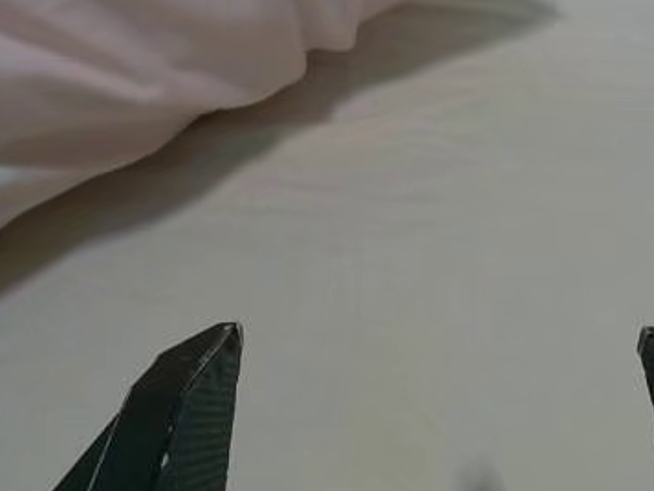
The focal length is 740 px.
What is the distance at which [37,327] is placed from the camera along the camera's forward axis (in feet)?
0.690

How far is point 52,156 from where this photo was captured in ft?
0.625

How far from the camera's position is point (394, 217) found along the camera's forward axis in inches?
10.15

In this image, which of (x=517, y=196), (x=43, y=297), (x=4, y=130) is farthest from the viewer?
(x=517, y=196)

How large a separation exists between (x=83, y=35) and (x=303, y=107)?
11.9 cm

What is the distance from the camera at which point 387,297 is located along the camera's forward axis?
232 millimetres

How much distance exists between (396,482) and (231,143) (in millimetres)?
138

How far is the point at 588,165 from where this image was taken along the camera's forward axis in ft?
0.954

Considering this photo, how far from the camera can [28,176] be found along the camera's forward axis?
0.185 meters

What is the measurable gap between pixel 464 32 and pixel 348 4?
0.115m

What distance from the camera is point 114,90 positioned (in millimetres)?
195

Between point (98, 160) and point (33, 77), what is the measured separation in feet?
0.114

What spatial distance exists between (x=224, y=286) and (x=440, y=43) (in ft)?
0.574

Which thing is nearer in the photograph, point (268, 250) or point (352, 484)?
point (352, 484)

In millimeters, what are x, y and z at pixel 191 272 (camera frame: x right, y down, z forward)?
(-41, 8, 231)

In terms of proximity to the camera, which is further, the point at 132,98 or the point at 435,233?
the point at 435,233

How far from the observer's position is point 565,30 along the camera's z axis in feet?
1.211

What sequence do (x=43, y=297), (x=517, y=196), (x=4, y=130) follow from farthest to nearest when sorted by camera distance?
1. (x=517, y=196)
2. (x=43, y=297)
3. (x=4, y=130)

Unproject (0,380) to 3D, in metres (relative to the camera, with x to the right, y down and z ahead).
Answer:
(-0.083, 0.035, 0.199)

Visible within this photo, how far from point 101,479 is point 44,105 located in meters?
0.125

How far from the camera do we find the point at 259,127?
281 millimetres

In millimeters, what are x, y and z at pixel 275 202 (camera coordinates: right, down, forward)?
(-17, -14, 256)

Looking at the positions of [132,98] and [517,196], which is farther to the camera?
[517,196]
